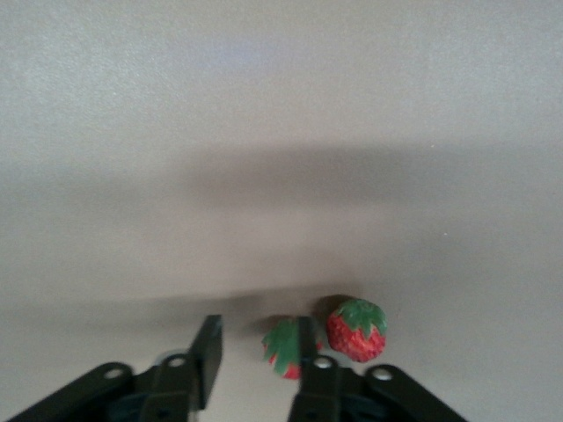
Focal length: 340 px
[request] Say how far the tool tip is from the small red strawberry at 356,327. Reply in plain English.
[reply] About 4.9 cm from the small red strawberry at 356,327.
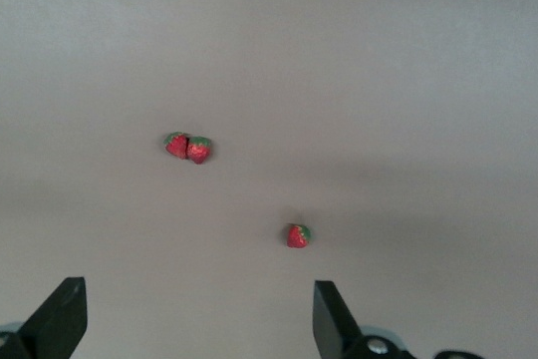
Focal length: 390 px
[request] Say how far the tool tip is from the small red strawberry at 176,143. Reply in plain English.
[reply] About 36.4 cm from the small red strawberry at 176,143.
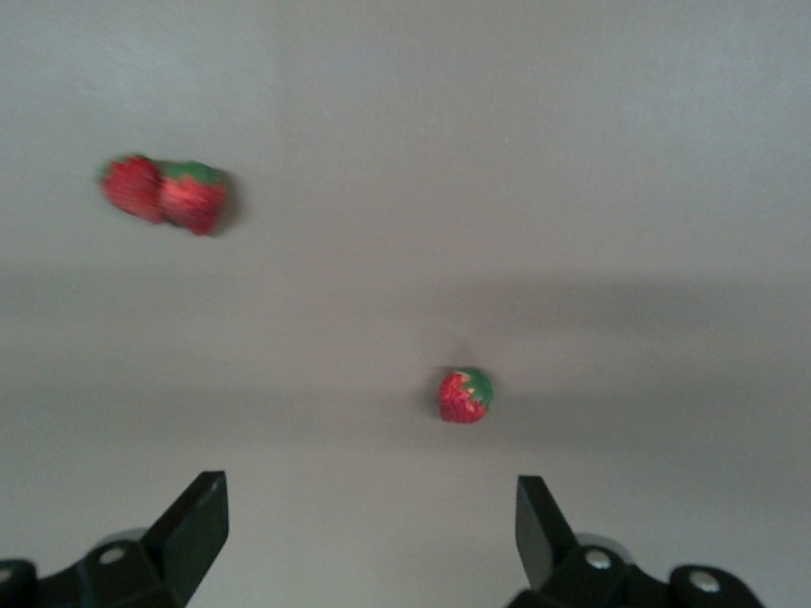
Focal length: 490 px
[request] Say how far the tool tip is from the small red strawberry at 465,389. Reply in plain English.
[reply] About 13.1 cm from the small red strawberry at 465,389.
